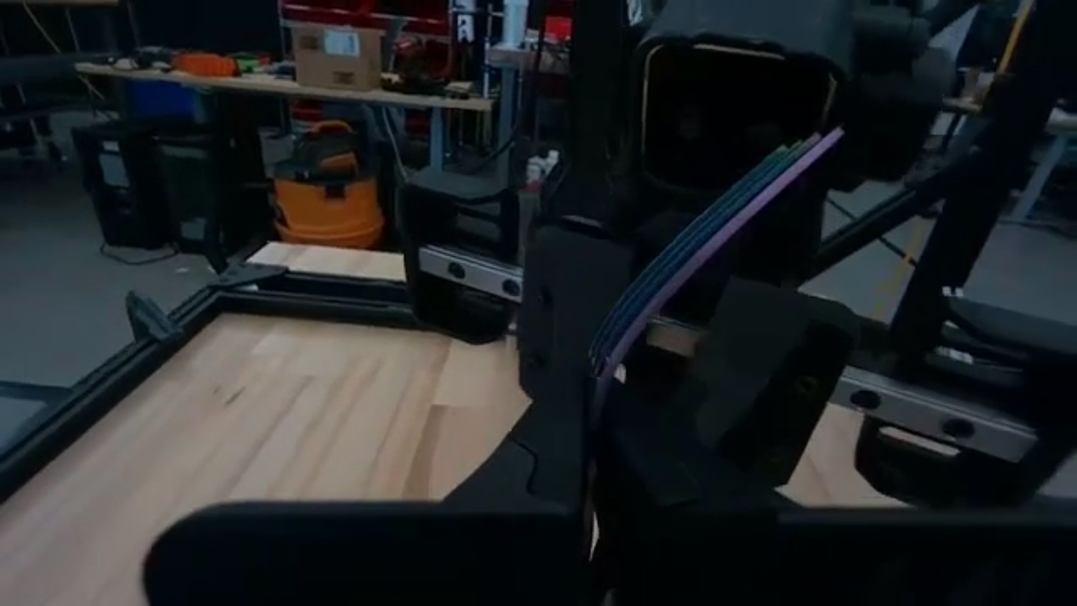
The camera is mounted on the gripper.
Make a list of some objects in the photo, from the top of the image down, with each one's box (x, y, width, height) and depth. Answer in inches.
- cardboard box: [291, 24, 93, 67], 91.5 in
- black storage bin: [72, 118, 115, 131], 93.0 in
- orange shop vacuum: [274, 121, 111, 128], 92.3 in
- black storage bin: [155, 126, 116, 128], 93.6 in
- wooden workbench: [0, 244, 892, 362], 17.6 in

